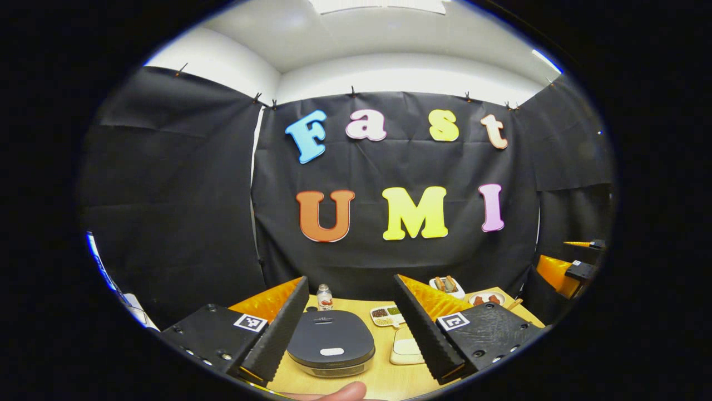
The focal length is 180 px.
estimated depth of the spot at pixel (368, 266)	789 mm.
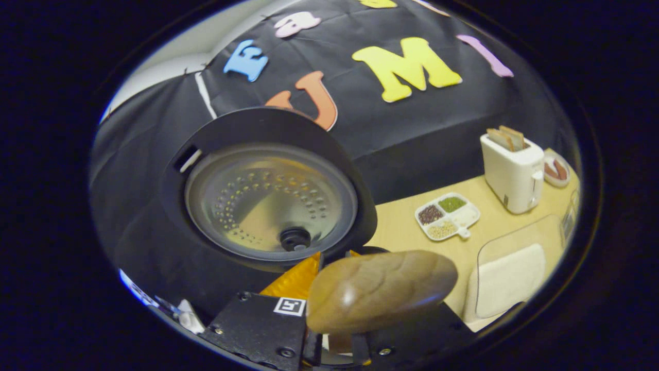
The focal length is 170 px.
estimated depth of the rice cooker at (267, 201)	150 mm.
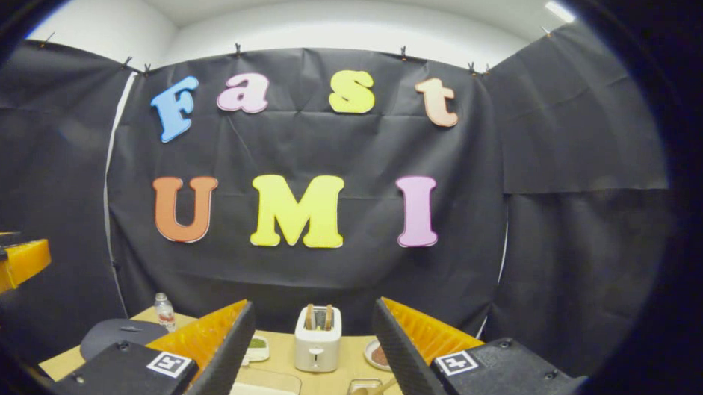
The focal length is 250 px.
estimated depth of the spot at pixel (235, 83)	888 mm.
